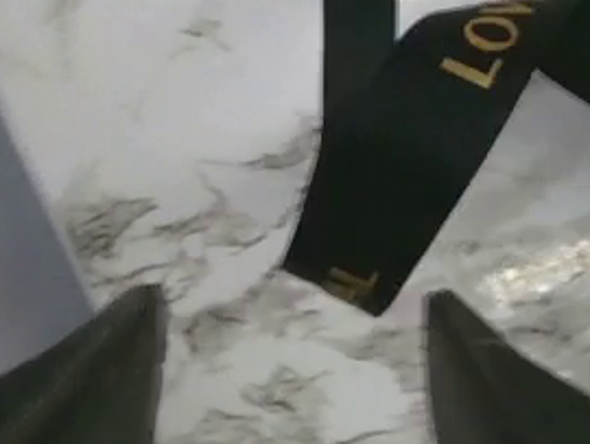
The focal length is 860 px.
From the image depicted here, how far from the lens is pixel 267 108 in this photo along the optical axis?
29.5 cm

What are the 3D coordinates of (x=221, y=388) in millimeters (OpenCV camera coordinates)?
(-28, 64, 332)

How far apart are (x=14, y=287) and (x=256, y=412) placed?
0.107 metres

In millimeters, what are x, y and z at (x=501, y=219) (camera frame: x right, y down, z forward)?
(68, -1, 281)

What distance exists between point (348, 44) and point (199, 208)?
82 mm

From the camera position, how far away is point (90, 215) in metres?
0.329

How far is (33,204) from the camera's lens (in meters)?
0.342

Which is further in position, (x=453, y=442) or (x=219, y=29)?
(x=219, y=29)

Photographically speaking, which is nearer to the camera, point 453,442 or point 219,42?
point 453,442

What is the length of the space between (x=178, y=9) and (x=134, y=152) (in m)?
0.055

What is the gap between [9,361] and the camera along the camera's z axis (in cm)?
32.6

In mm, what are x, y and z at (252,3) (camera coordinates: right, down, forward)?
(-14, -74, 287)

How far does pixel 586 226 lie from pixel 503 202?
27mm

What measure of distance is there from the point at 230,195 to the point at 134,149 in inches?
1.58

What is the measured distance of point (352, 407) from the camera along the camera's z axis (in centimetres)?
31.7

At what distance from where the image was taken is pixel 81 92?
12.43 inches

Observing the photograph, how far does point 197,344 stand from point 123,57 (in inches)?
4.35

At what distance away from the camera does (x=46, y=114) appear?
323 mm

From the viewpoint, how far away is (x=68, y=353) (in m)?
0.111

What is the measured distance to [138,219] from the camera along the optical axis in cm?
32.3
